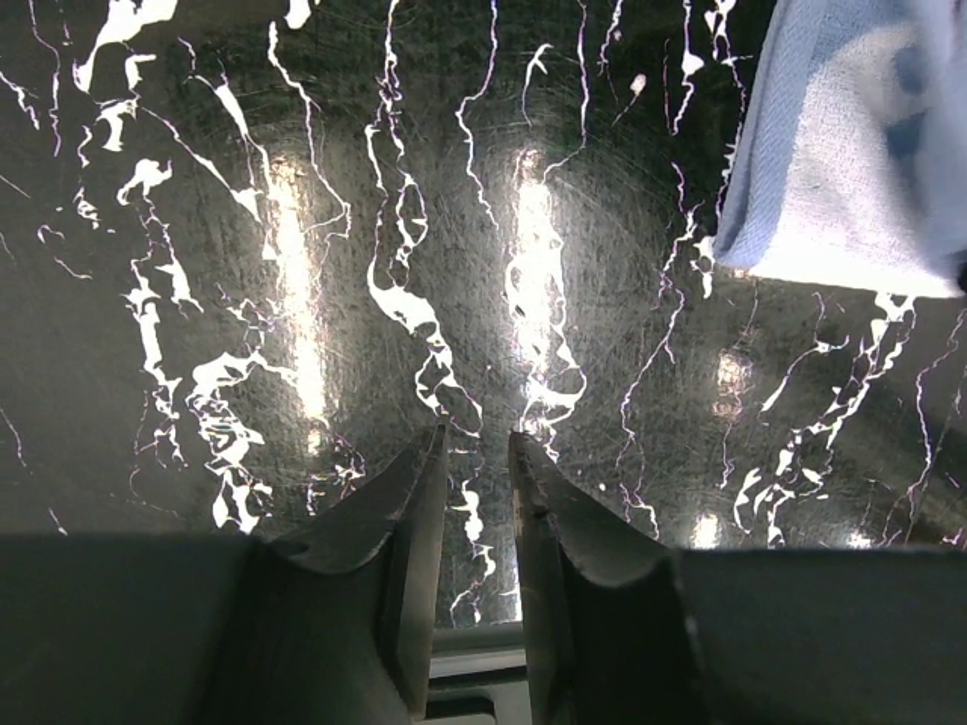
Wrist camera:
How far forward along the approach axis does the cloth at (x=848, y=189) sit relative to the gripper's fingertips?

About 4.8 in

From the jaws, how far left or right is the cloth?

Right 5.7 in

